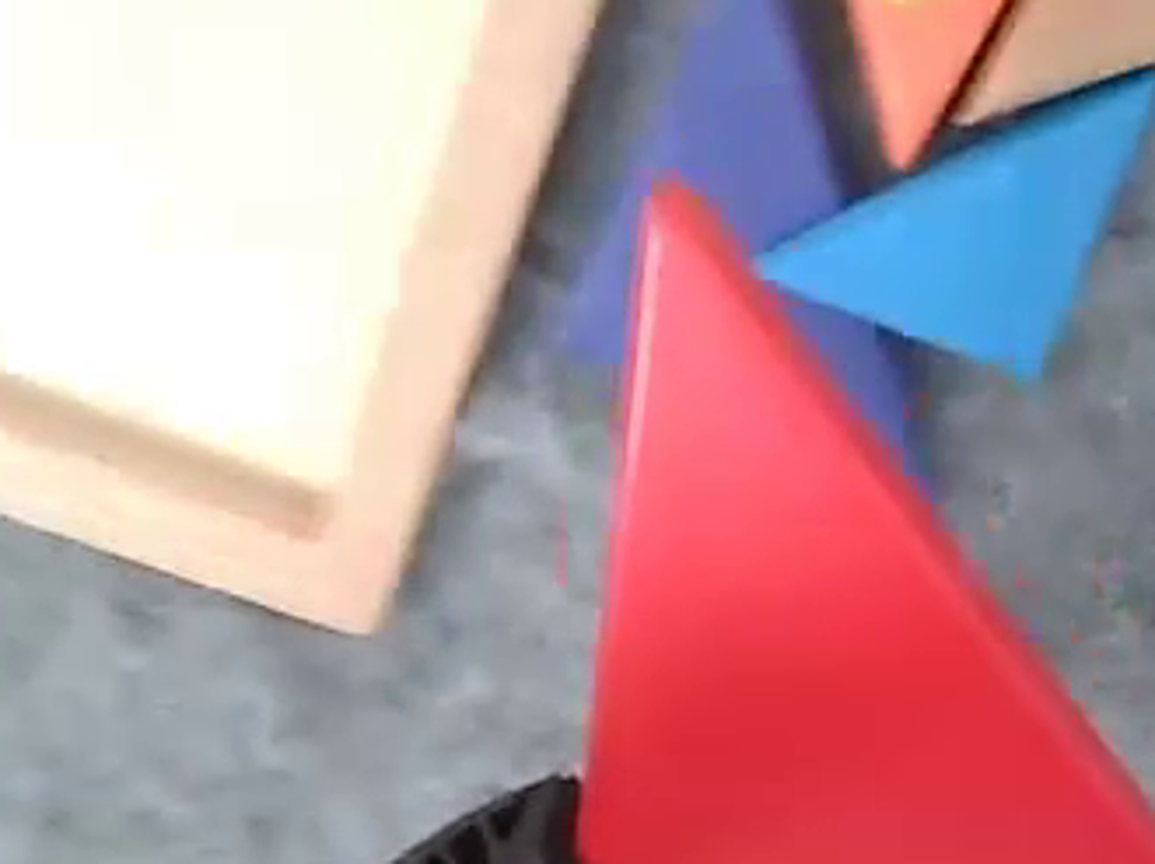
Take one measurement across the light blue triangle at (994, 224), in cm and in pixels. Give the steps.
Physical size ≈ 2.2 cm
Endpoints: (952, 147), (1057, 337)
Apparent size = √((1057 - 952)² + (337 - 147)²) = 217 px
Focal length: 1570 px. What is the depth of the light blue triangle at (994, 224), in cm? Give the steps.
Distance = focal length × physical size / apparent size = 1570 × 2.2 / 217 = 15.9 cm
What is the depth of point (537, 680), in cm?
19.1
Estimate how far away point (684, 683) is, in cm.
11.0
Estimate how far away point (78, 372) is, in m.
0.175
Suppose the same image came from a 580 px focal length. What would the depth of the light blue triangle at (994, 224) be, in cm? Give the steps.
Distance = focal length × physical size / apparent size = 580 × 2.2 / 217 = 5.9 cm
